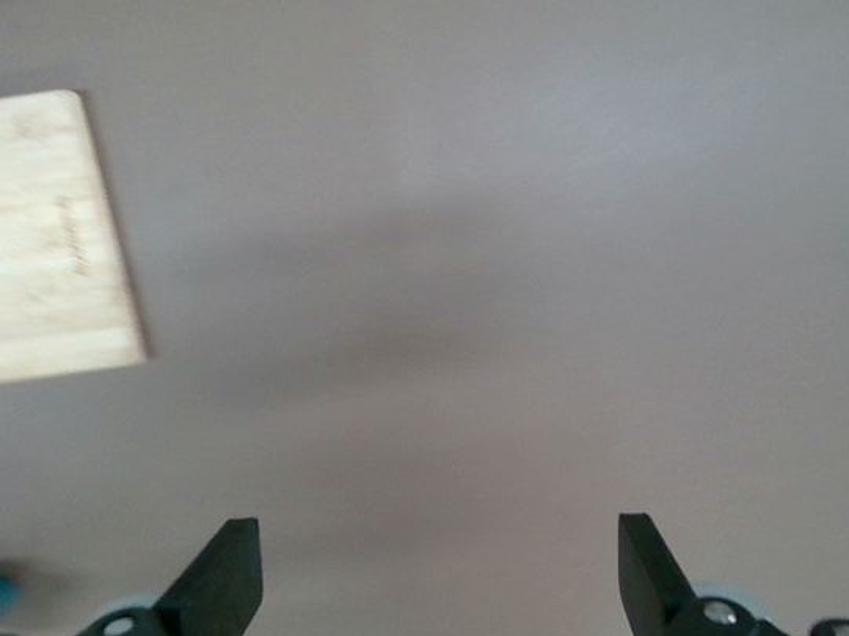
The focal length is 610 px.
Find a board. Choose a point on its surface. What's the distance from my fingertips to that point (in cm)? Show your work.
Where the fingertips would meet: at (441, 525), depth ≈ 16.4 cm
Board: at (54, 297), depth ≈ 53.7 cm
Ahead = object depth − fingertip depth = 53.7 − 16.4 = 37.3 cm
Right of the fingertips ≈ -37.0 cm
Down from the fingertips ≈ -6.6 cm
Total distance = √(ahead² + right² + down²) = √(37.3² + (-37.0)² + (-6.6)²) = 53.0 cm
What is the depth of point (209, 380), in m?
0.561
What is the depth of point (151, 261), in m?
0.540
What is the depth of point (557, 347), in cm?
54.4
